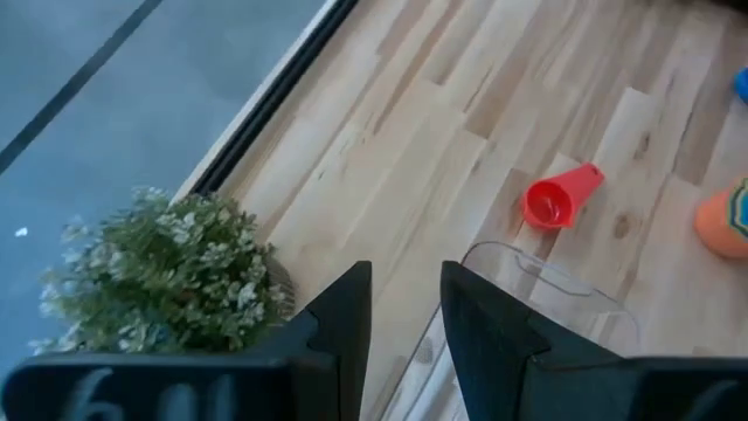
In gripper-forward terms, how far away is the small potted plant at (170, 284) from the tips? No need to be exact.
approximately 12 centimetres

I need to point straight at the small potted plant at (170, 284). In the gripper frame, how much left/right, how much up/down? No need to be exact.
15 centimetres to the left; 7 centimetres down

